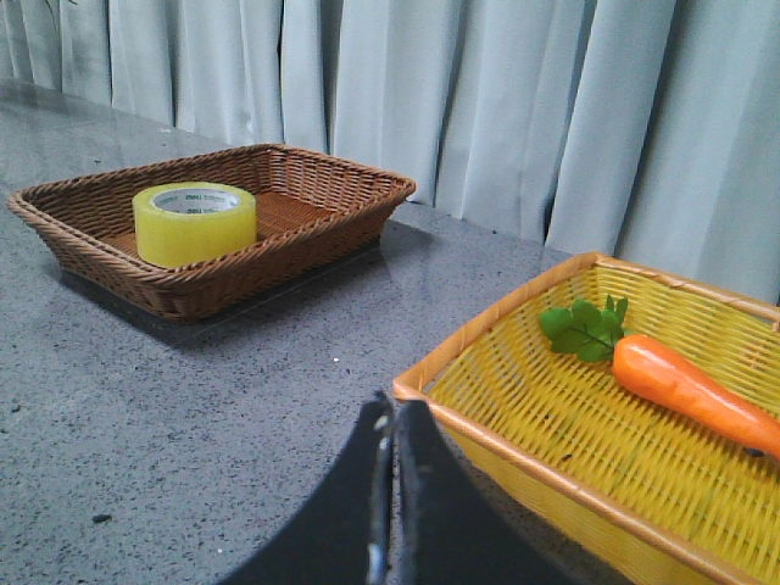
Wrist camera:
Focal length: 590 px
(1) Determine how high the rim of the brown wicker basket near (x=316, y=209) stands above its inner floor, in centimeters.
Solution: 5.4
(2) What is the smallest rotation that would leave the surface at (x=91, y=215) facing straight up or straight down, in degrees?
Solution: 69
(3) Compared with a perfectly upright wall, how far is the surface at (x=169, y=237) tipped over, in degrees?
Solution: 3
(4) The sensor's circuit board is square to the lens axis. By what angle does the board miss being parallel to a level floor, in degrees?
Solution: 62
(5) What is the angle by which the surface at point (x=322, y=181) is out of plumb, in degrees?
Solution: 15
